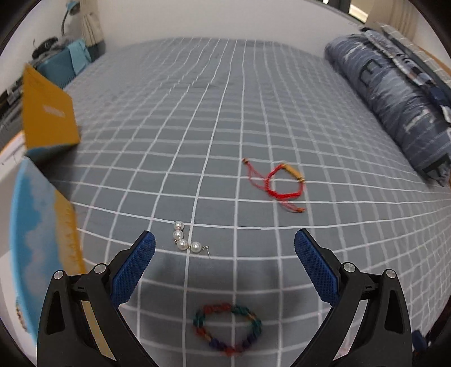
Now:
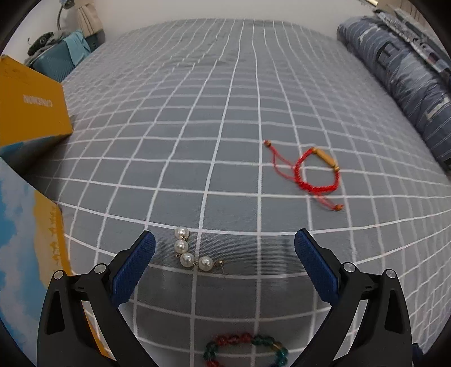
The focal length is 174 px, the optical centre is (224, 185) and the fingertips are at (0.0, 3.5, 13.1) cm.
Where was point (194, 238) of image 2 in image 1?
[187, 229]
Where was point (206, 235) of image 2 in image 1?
[196, 228]
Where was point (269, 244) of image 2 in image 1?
[243, 235]
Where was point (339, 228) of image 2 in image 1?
[301, 226]
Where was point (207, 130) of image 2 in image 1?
[198, 148]
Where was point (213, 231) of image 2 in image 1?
[202, 225]
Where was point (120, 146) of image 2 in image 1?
[127, 158]
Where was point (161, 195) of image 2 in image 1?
[162, 198]
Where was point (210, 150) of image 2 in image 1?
[200, 165]
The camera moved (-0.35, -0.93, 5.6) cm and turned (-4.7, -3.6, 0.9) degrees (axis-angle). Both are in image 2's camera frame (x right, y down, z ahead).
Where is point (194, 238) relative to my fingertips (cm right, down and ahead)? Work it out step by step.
In image 1: (187, 229)
Lens distortion: small
Corrected for the turn = (187, 229) rotated by (4.7, 3.6, -0.9) degrees = (199, 214)
Disparity in y = 214 − 238 = -24 px
Pixels from centre = 214 − 185 = 29 px
Depth = (focal length × move down − pixels from centre × move ahead) / disparity = (174 × (-0.93) − 29 × 5.6) / (-24) = (-161.82 − 162.4) / (-24) = -324.22 / (-24) = 13.5 cm
Right of the camera ≈ -2.5 cm
Down from the camera ≈ 4.3 cm
From the fingertips = (right, down, depth) − fingertips = (-2.5, 4.3, 13.5) − (0.0, 3.5, 13.1) = (-2.5, 0.8, 0.4) cm
Is that point where the fingertips would close? maybe
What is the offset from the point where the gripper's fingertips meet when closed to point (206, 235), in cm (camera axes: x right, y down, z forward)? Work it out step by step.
In image 1: (196, 228)
Lens distortion: small
Corrected for the turn = (196, 228) rotated by (4.7, 3.6, -0.9) degrees = (208, 213)
Disparity in y = 213 − 235 = -22 px
Pixels from centre = 213 − 185 = 28 px
Depth = (focal length × move down − pixels from centre × move ahead) / disparity = (174 × (-0.93) − 28 × 5.6) / (-22) = (-161.82 − 156.8) / (-22) = -318.62 / (-22) = 14.5 cm
Right of the camera = (x − centre x) × depth / focal length = (206 − 224) × 14.5 / 174 = -1.5 cm
Down from the camera = (y − centre y) × depth / focal length = (235 − 185) × 14.5 / 174 = 4.2 cm
From the fingertips = (right, down, depth) − fingertips = (-1.5, 4.2, 14.5) − (0.0, 3.5, 13.1) = (-1.5, 0.7, 1.4) cm
Is that point where the fingertips would close? maybe
